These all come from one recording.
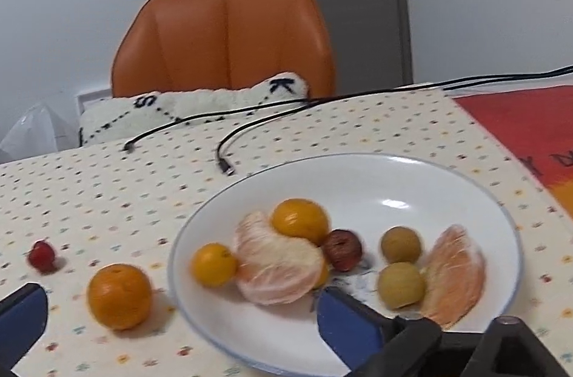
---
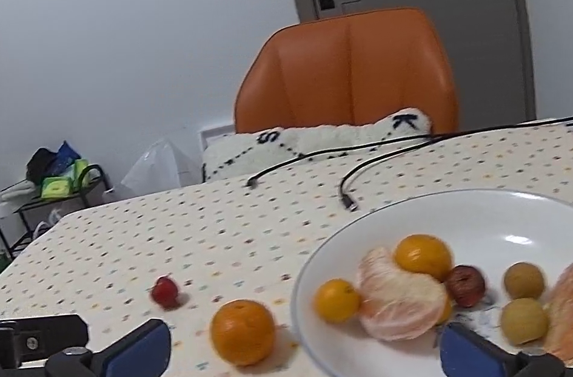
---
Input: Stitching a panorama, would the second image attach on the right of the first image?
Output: no
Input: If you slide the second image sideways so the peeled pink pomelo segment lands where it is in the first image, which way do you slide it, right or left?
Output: left
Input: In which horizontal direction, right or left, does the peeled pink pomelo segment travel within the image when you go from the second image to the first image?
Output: left
